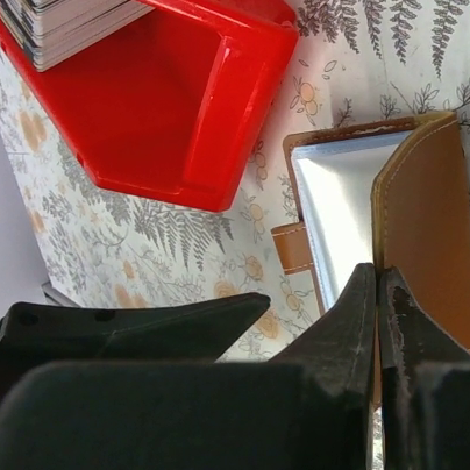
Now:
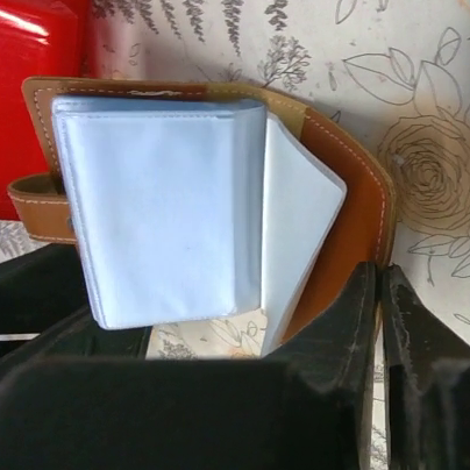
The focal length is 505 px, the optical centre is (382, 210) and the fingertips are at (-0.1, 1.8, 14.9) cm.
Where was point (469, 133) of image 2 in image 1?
out of view
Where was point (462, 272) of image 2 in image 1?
out of view
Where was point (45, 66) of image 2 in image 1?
[263, 75]
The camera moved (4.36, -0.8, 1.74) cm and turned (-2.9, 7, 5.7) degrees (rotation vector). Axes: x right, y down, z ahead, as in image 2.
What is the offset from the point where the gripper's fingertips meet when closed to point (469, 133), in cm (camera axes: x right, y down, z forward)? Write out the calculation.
In image 1: out of view, so can't triangulate
Estimated depth: about 14.6 cm
Right of the camera = (x - centre x) * depth / focal length = (469 - 382) * 14.6 / 505 = 2.5 cm
Down from the camera = (y - centre y) * depth / focal length = (133 - 210) * 14.6 / 505 = -2.2 cm
Offset = (right, down, depth) - fingertips = (2.5, -2.2, 14.6) - (-0.1, 1.8, 14.9) = (2.6, -4.0, -0.3) cm
If I closed now, would that point be between the fingertips? no
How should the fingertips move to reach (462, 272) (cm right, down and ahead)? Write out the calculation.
In image 1: out of view, so can't triangulate
Estimated depth: about 16.8 cm
Right of the camera = (x - centre x) * depth / focal length = (462 - 382) * 16.8 / 505 = 2.7 cm
Down from the camera = (y - centre y) * depth / focal length = (272 - 210) * 16.8 / 505 = 2.1 cm
Offset = (right, down, depth) - fingertips = (2.7, 2.1, 16.8) - (-0.1, 1.8, 14.9) = (2.8, 0.3, 1.9) cm
If I closed now, would that point be between the fingertips? maybe
